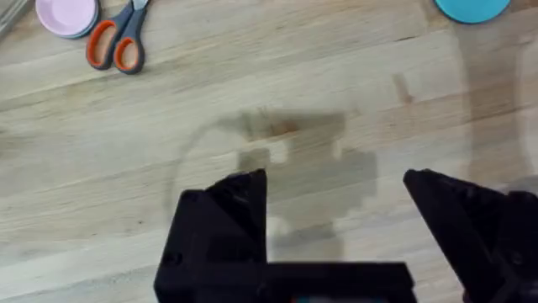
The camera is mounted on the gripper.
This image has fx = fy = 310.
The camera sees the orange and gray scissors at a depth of 42 cm.
